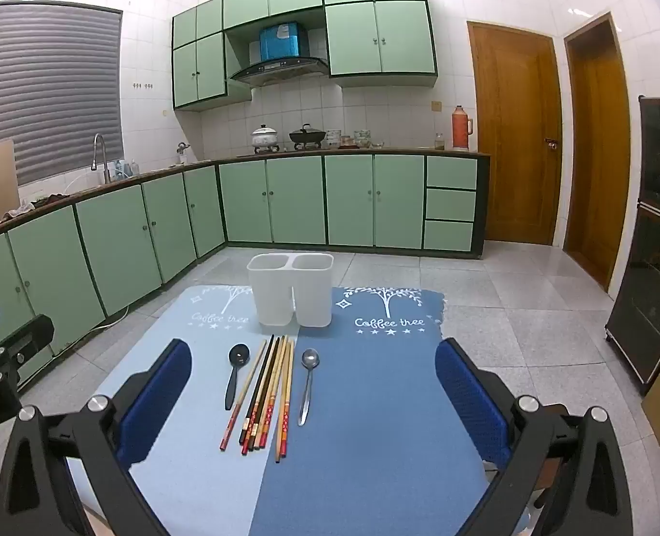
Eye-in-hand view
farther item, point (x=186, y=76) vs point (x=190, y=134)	point (x=190, y=134)
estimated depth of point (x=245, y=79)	7 feet
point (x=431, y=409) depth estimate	1 foot
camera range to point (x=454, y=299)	5 feet
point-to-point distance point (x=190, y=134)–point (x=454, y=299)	9 feet
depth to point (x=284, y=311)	2 feet
